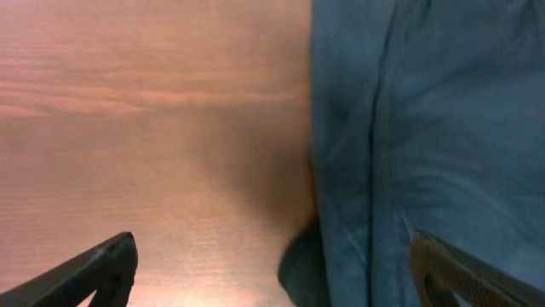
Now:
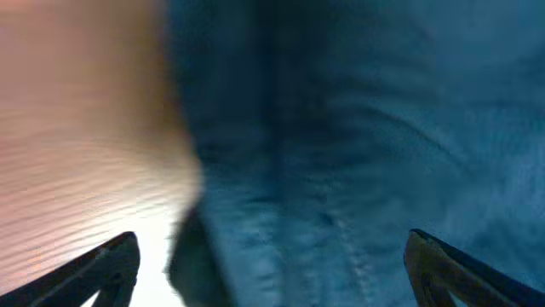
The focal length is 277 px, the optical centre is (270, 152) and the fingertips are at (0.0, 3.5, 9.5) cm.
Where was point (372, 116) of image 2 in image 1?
[440, 181]
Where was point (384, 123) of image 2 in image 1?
[448, 186]
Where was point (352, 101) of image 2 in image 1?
[425, 170]
